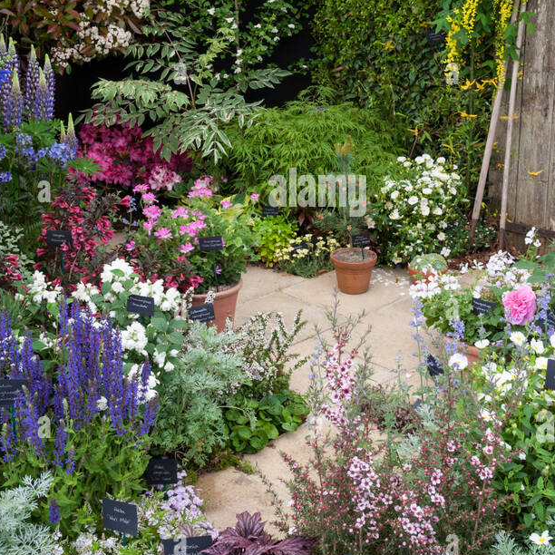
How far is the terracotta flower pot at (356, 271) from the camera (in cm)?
461.7
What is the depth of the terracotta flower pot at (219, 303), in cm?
393.4
